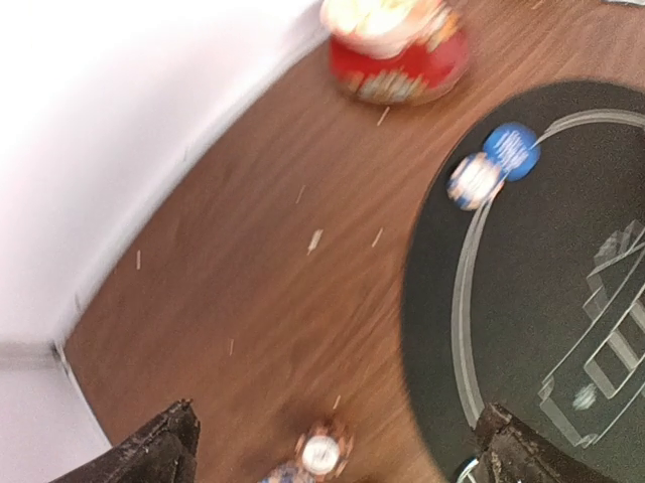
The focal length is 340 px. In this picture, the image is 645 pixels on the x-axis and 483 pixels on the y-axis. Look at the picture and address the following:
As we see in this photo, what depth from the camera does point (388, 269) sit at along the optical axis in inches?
11.11

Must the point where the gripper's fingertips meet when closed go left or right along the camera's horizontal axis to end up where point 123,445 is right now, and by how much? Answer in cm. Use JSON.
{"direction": "left", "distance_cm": 5.2}

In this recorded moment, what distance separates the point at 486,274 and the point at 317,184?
17.1cm

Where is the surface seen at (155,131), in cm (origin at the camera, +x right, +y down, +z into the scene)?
(-19.2, -13.2, 32.0)

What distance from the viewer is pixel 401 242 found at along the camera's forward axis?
28.4 cm

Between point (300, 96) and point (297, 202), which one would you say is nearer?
point (297, 202)

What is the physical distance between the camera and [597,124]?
254 millimetres

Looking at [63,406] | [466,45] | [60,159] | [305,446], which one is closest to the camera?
[305,446]

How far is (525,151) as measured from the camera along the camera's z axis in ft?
0.871

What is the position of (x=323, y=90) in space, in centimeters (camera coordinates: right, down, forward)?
(-1.0, -17.4, 33.7)

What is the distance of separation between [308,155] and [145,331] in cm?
26.0

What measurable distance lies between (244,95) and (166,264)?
21.5cm

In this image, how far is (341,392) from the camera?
0.887ft

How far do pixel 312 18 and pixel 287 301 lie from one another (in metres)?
0.332

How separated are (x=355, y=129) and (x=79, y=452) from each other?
0.520 m

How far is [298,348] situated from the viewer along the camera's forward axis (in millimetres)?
287

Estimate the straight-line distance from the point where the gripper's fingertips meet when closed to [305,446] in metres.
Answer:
0.166

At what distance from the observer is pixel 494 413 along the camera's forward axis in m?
0.082

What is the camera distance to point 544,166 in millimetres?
262

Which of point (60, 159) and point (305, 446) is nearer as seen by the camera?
point (305, 446)

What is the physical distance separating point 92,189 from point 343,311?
0.298 metres

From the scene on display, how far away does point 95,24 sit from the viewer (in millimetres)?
191

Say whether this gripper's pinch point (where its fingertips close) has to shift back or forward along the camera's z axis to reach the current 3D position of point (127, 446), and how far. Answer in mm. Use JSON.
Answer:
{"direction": "back", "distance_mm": 30}

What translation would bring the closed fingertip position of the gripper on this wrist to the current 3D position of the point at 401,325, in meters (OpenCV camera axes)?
(0.056, 0.007, 0.175)

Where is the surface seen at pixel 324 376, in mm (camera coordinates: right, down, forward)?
(-7, 107, 277)

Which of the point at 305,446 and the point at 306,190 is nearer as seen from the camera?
the point at 305,446

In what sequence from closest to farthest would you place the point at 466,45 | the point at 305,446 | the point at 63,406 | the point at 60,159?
the point at 305,446 < the point at 60,159 < the point at 466,45 < the point at 63,406
